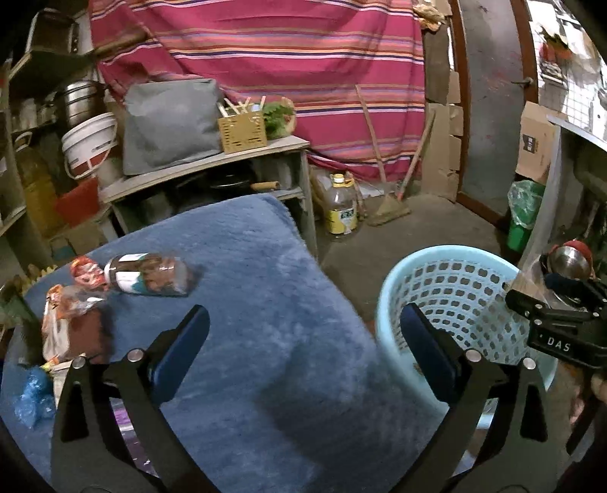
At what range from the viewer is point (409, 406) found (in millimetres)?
135

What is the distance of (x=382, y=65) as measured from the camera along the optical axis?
1.043m

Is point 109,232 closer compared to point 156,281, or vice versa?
point 156,281

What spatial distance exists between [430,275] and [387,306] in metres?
0.132

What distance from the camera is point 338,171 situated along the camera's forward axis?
1296 millimetres

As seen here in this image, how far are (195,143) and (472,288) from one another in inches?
34.84

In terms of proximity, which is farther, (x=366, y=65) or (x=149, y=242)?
(x=366, y=65)

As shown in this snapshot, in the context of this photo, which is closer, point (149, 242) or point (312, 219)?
point (149, 242)

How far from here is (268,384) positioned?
171mm

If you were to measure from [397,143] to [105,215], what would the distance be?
1.574 meters

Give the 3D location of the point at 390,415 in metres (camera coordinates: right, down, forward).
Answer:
(0.066, 0.132, 0.133)

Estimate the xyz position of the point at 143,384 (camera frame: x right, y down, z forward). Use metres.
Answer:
(-0.049, 0.044, 0.049)

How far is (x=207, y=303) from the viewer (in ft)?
0.842

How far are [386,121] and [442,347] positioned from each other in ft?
4.826

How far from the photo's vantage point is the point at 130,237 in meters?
0.399

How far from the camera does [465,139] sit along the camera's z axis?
3.831 feet

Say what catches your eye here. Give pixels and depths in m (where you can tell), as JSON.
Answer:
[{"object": "broom", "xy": [387, 205], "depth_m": 1.337}, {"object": "clear plastic bottle", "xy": [152, 275]}, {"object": "blue bag", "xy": [34, 394]}, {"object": "blue-covered table", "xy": [243, 288], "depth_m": 0.271}, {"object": "yellow oil jug", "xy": [342, 212], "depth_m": 1.122}]

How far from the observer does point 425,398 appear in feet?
0.443
